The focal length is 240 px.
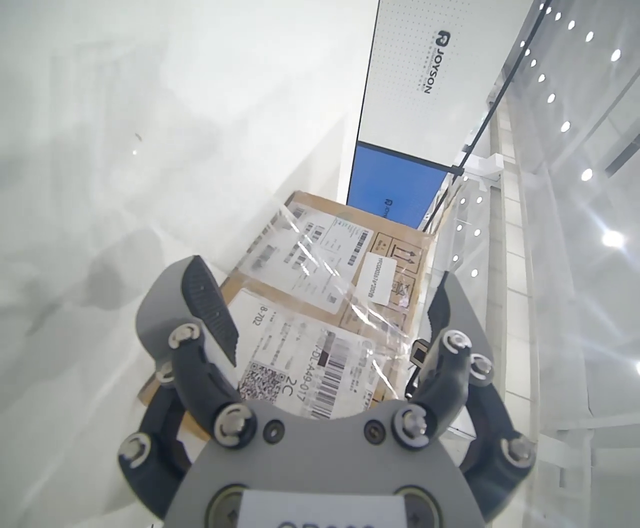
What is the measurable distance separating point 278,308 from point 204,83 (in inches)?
5.87

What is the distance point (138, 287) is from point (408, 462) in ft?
0.484

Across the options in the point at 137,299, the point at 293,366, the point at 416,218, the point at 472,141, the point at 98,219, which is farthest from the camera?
the point at 416,218

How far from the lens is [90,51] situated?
7.2cm

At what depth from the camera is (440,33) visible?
59.04 inches

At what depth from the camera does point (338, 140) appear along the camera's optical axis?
356mm

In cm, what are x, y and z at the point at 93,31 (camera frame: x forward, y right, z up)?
(7.0, -7.9, 7.8)

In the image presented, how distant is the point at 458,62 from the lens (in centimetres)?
158.4

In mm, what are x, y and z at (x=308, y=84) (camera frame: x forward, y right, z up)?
(213, -17, 165)

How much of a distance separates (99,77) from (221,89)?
0.065m

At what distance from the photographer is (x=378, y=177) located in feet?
8.346

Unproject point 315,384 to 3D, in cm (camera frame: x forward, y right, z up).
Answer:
(16.0, -0.8, -8.1)

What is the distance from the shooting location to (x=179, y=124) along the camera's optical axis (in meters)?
0.115

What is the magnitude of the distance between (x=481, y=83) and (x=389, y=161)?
93.1 centimetres

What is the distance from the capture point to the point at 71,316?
0.325ft

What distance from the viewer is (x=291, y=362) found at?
16.7 cm

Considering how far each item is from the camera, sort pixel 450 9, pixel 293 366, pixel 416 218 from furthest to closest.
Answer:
1. pixel 416 218
2. pixel 450 9
3. pixel 293 366

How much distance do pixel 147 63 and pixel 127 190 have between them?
0.174 feet

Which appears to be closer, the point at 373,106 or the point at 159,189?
the point at 159,189

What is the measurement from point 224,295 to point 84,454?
0.125 meters

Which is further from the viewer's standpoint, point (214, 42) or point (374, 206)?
point (374, 206)

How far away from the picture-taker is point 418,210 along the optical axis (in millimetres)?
2654

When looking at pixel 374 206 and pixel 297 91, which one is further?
pixel 374 206
